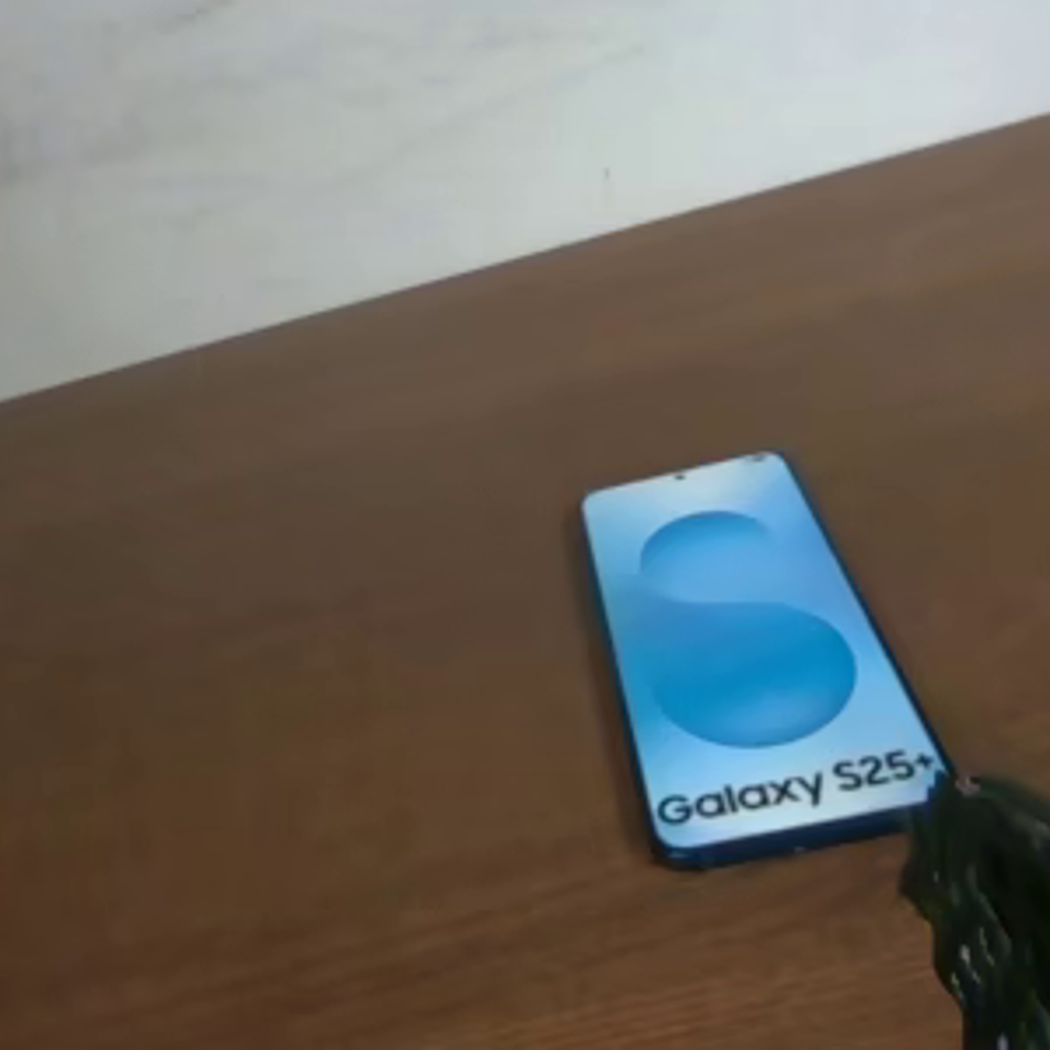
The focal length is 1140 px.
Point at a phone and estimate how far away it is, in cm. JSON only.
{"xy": [789, 757], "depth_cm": 29.3}
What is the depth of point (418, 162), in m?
0.605
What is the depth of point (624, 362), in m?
0.503
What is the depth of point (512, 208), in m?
0.621
